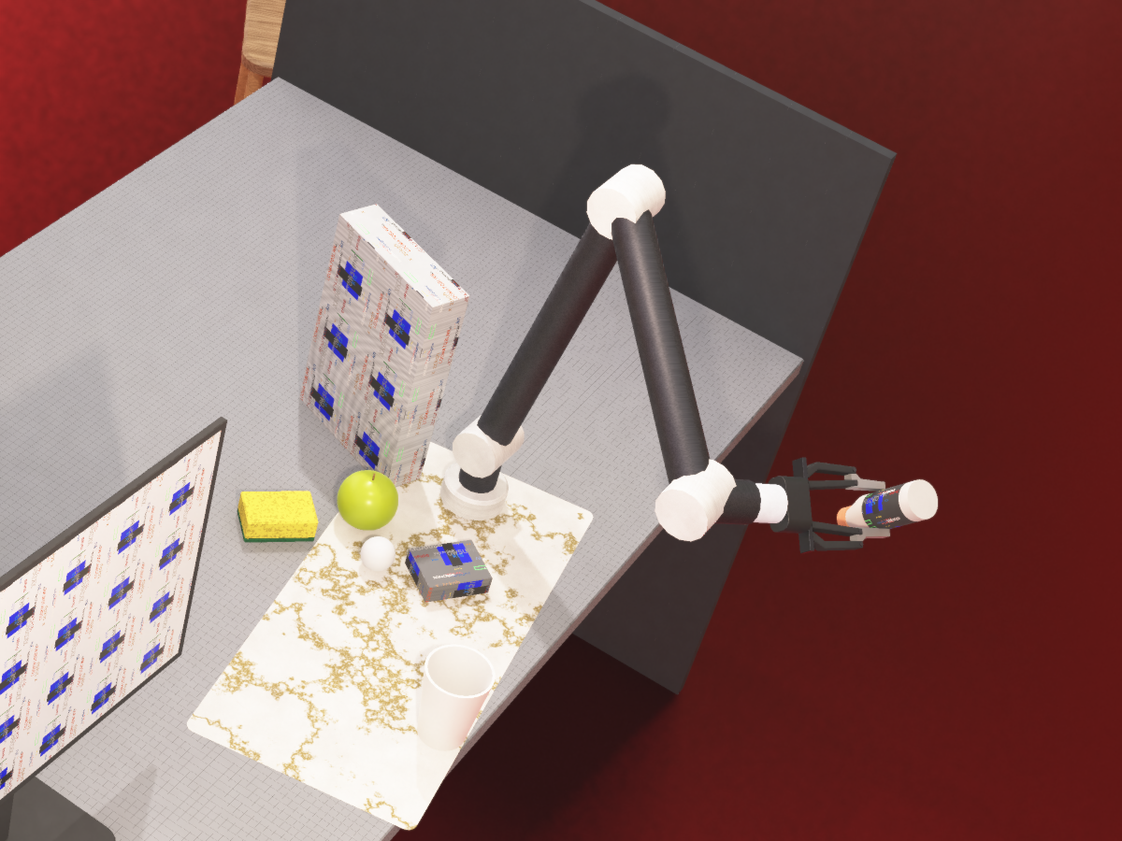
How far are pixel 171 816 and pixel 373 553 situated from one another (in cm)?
46.3

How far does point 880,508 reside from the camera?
2.671 m

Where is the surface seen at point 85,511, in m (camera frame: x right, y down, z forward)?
(-0.577, 0.111, 2.855)

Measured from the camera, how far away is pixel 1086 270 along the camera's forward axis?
5.174 metres

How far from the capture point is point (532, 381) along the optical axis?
2859mm

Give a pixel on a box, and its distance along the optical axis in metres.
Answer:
(382, 345), 2.919 metres

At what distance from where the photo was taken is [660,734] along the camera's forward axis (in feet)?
12.527

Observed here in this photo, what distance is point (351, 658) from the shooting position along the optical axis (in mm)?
2777

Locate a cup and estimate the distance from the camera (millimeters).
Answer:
(453, 694), 2627 millimeters

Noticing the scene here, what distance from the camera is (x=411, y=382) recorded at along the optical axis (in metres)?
2.893

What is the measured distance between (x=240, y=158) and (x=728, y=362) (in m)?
0.783

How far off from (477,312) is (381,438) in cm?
41.2

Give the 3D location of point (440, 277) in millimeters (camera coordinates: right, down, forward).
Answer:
(-146, -175, 2863)

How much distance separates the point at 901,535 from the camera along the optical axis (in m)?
4.340

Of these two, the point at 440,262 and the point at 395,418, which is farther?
the point at 440,262

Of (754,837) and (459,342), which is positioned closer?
(459,342)

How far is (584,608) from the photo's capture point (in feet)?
9.636

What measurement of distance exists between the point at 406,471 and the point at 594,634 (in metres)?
0.989

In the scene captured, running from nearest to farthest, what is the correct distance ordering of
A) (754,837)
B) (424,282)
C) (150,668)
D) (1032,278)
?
1. (150,668)
2. (424,282)
3. (754,837)
4. (1032,278)
